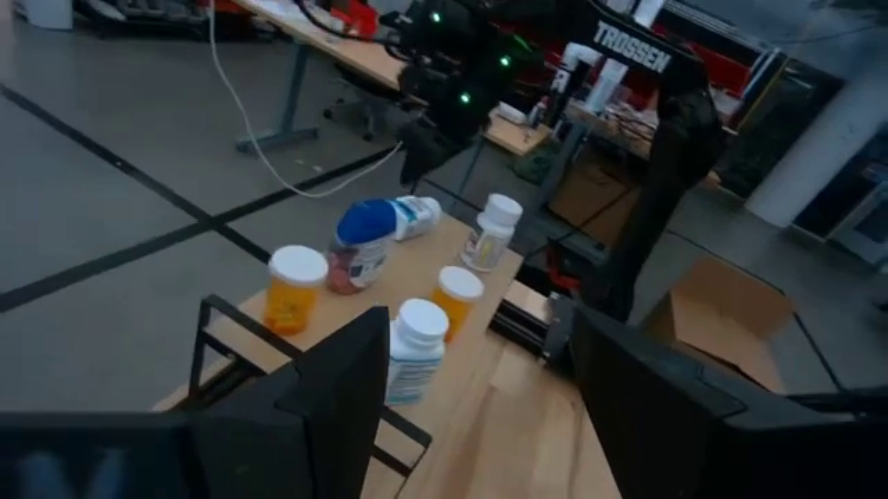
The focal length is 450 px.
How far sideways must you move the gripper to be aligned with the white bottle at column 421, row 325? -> The left/right gap between the gripper fingers and the white bottle at column 421, row 325 measures 30 millimeters to the left.
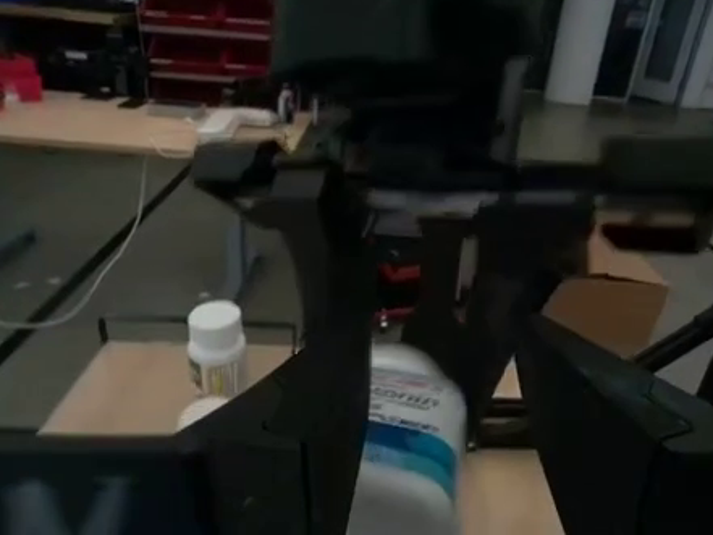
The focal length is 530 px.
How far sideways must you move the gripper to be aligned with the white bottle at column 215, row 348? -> The left/right gap between the gripper fingers and the white bottle at column 215, row 348 measures 173 millimeters to the left.
